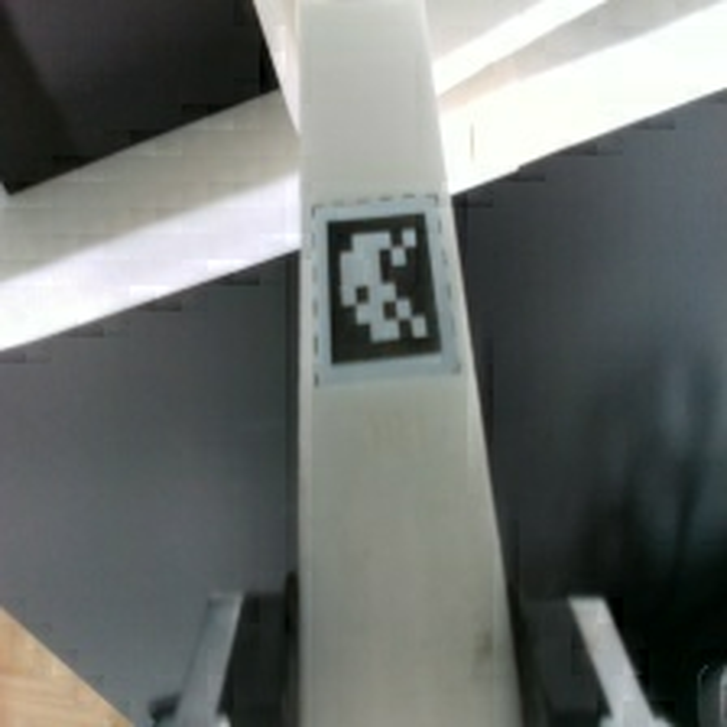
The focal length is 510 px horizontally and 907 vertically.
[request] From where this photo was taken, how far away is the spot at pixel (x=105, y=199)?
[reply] 20.1 centimetres
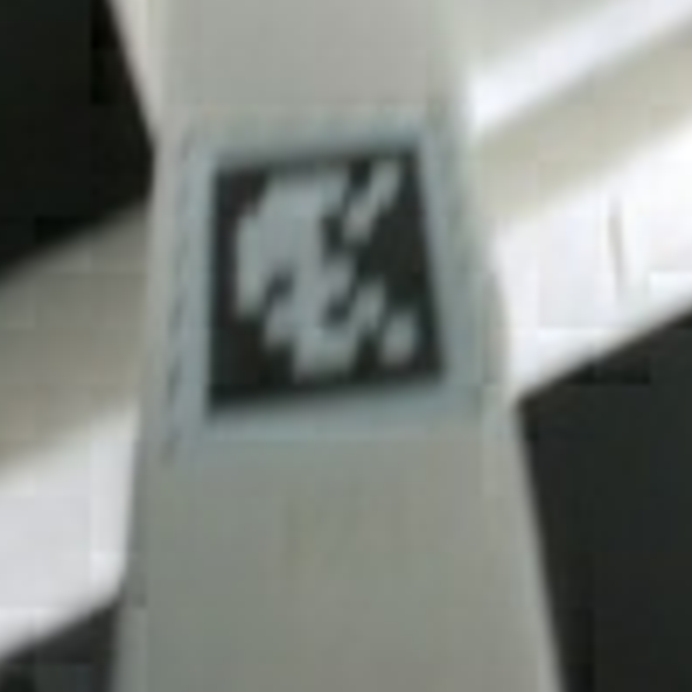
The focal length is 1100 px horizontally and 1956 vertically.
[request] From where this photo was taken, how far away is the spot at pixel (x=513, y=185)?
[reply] 17.3 centimetres
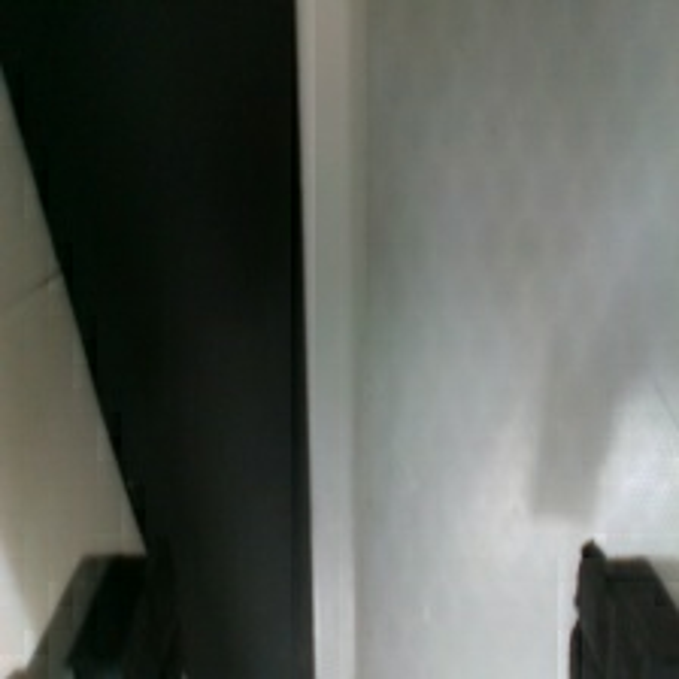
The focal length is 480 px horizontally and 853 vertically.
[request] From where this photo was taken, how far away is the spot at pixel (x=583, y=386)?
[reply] 9.1 centimetres
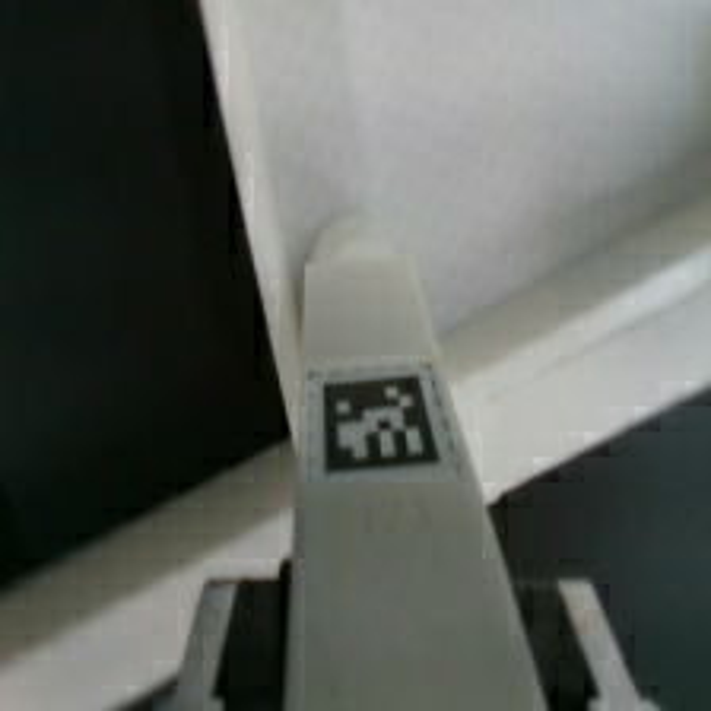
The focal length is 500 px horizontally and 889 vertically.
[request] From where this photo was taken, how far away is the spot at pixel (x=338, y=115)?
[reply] 16.3 centimetres
